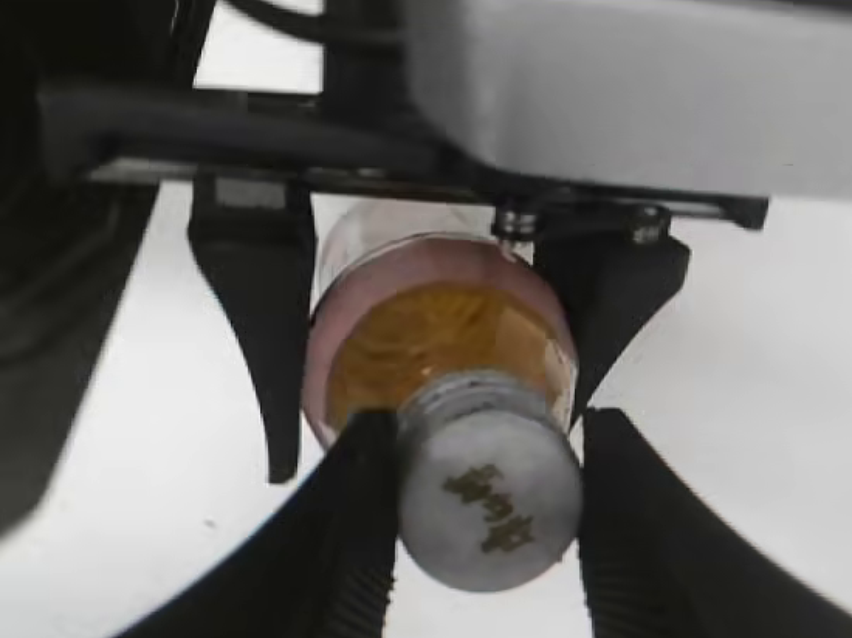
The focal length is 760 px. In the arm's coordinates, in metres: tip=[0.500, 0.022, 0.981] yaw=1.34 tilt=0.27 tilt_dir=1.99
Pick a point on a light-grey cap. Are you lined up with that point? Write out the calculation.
Light-grey cap: pixel (488, 499)
Spot straight below the gripper: (492, 469)
Error right in the picture ≈ -0.004 m
Error up in the picture ≈ 0.002 m
Picture right, in the arm's axes = (cos(yaw), sin(yaw)) = (cos(1.34), sin(1.34)) = (0.229, 0.973)
Picture up, in the arm's axes = (-sin(yaw), cos(yaw)) = (-0.973, 0.229)
Move = error right * picture right + error up * picture up = -0.004 * (0.229, 0.973) + 0.002 * (-0.973, 0.229) = (-0.003, -0.003) m
Target = tip + move = (0.500, 0.022) + (-0.003, -0.003) = (0.497, 0.019) m
Length of the move = sqrt((-0.003)^2 + (-0.003)^2) = 0.004 m
Lined up (within 0.02 m)? 0.004 < 0.02, so yes
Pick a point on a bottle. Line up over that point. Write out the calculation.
Bottle: pixel (420, 347)
Spot straight below the gripper: (492, 469)
Error right in the picture ≈ -0.007 m
Error up in the picture ≈ 0.011 m
Picture right, in the arm's axes = (cos(yaw), sin(yaw)) = (cos(1.34), sin(1.34)) = (0.229, 0.973)
Picture up, in the arm's axes = (-sin(yaw), cos(yaw)) = (-0.973, 0.229)
Move = error right * picture right + error up * picture up = -0.007 * (0.229, 0.973) + 0.011 * (-0.973, 0.229) = (-0.012, -0.004) m
Target = tip + move = (0.500, 0.022) + (-0.012, -0.004) = (0.488, 0.018) m
Length of the move = sqrt((-0.012)^2 + (-0.004)^2) = 0.013 m
Lined up before the move (within 0.02 m)? 0.013 < 0.02, so yes
